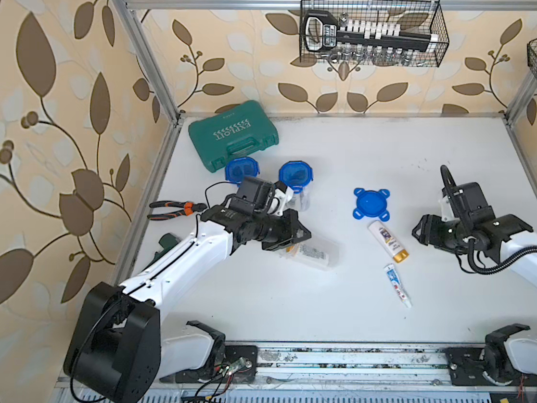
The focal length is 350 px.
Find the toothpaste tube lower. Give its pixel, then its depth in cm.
(393, 276), 87.3 cm
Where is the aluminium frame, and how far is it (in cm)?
(130, 4), 94.4 cm
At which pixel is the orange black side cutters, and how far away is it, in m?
(187, 208), 0.994 m
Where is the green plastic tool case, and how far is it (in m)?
(242, 132), 1.125 m
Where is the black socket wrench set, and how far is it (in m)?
(340, 35), 0.858 m
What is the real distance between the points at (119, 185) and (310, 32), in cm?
65.6
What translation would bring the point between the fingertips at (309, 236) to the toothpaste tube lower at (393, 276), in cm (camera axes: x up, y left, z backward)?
-11.0, -20.5, -4.8
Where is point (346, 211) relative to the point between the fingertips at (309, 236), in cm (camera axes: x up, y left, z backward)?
3.1, -9.7, -16.6
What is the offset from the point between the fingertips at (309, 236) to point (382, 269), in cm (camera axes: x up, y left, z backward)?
-9.8, -18.2, -6.6
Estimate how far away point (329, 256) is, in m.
0.90
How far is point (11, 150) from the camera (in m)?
0.64
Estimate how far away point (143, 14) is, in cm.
99.6
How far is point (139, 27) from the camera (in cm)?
101.3
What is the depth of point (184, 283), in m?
0.50
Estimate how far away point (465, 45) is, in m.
1.06
